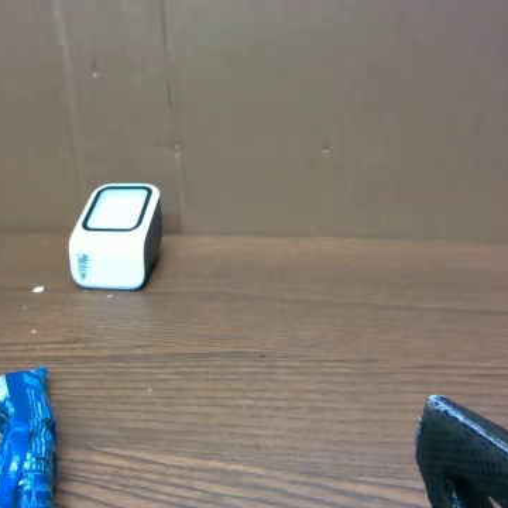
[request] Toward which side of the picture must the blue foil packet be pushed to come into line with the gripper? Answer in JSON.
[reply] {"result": "right"}
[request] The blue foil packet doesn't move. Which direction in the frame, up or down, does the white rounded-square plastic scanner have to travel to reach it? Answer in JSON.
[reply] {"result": "down"}
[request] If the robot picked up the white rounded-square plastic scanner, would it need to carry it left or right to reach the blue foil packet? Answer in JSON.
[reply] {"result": "left"}
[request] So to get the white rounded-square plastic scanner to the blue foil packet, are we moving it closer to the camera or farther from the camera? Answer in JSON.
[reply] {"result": "closer"}
